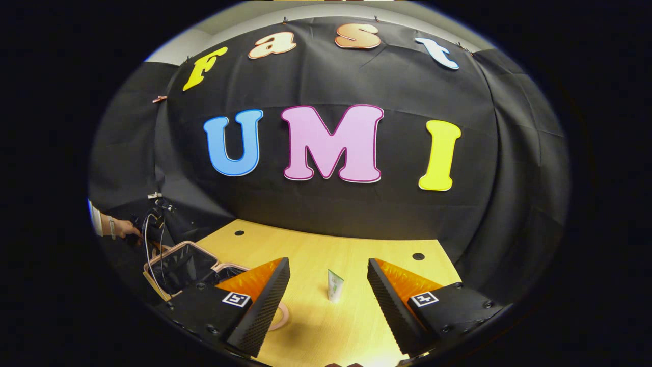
From where the picture was taken, the spot at [423, 210] is about 23 inches away.
Taking depth into account, the spot at [208, 211] and the spot at [271, 155] are 24 inches apart.
The spot at [310, 270] sits 21 inches from the camera.
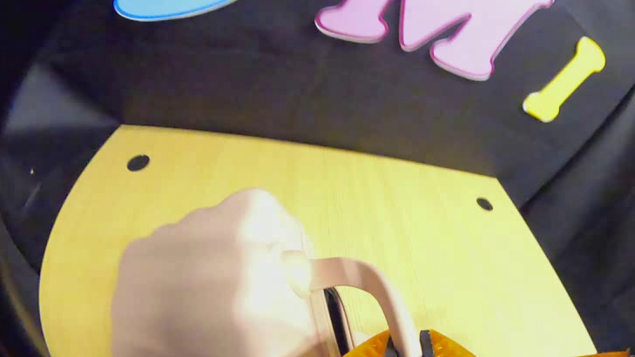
From where the picture was taken, the spot at [238, 170] is about 20 inches away.
Taking depth into account, the spot at [381, 287] and the spot at [479, 278] are 15 inches apart.
The spot at [381, 287] sits 5 inches from the camera.
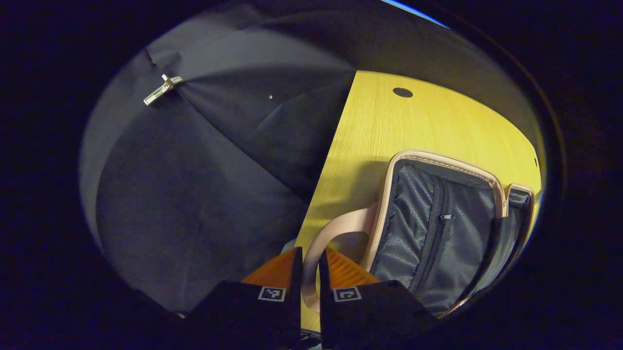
From where the picture was taken, the spot at [334, 188] is about 10 inches away.
Taking depth into account, the spot at [271, 97] and the spot at [348, 119] are 10 inches apart.
The spot at [271, 97] sits 16 inches from the camera.
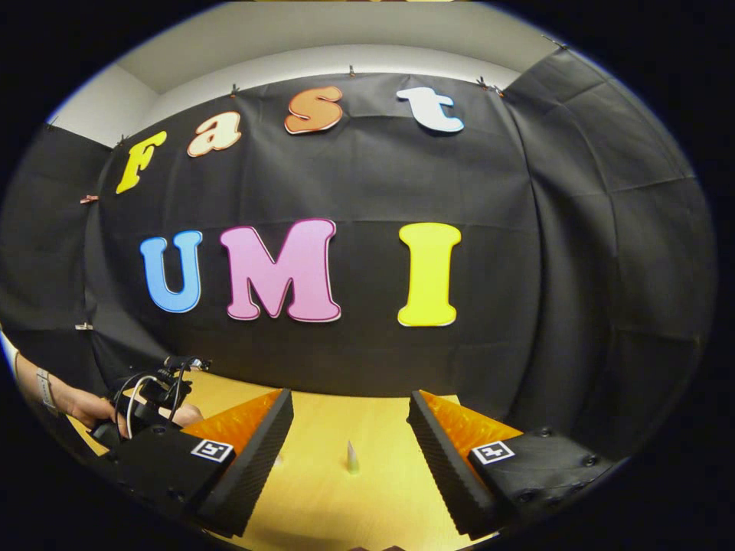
From where the picture was taken, the spot at [468, 137] is about 24 inches away.
Taking depth into account, the spot at [159, 346] and the spot at [337, 340] are 33 inches apart.
The spot at [337, 340] sits 26 inches from the camera.
